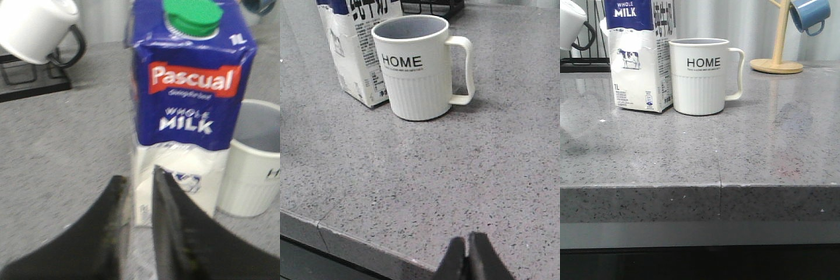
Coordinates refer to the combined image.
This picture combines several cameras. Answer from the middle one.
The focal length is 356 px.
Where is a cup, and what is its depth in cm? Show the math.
Location: (418, 69)
Edge pixels: (415, 15), (441, 114)
Apparent span = √((441 - 415)² + (114 - 15)²) = 102 px
True span ≈ 11.6 cm
Distance = focal length · true span / apparent span = 356 · 11.6 / 102 = 40.5 cm
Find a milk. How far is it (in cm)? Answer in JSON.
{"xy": [352, 51], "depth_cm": 39.3}
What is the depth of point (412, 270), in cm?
27.3
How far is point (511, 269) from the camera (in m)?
0.258
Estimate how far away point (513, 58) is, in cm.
54.5
